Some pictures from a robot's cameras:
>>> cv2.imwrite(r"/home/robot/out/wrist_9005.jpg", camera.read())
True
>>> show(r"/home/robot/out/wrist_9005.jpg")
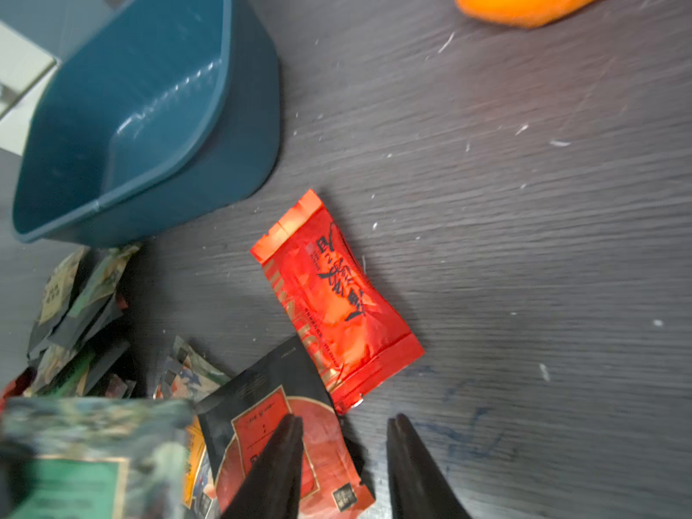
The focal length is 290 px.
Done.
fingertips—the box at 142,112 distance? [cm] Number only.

35.4

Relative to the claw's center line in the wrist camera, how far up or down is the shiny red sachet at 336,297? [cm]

0.4 up

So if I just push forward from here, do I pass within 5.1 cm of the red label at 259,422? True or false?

False

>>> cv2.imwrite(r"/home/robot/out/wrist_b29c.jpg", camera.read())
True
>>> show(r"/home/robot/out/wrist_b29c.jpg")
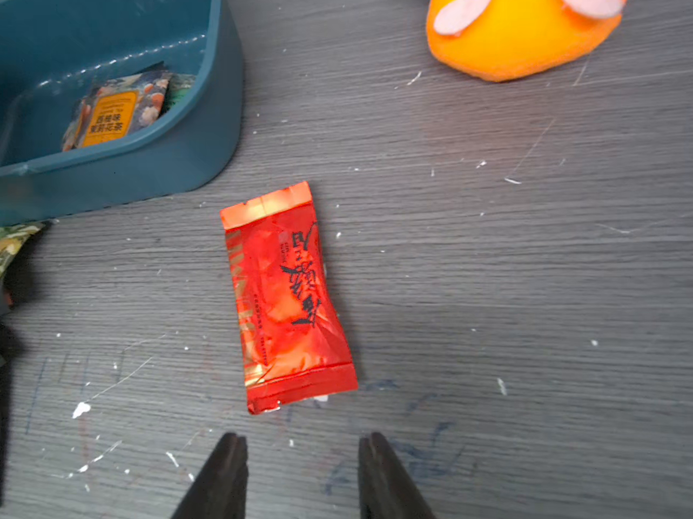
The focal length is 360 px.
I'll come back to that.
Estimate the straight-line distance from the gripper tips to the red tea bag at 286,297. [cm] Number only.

9.1

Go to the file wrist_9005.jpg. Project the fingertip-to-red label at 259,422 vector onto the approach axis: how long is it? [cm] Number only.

4.0

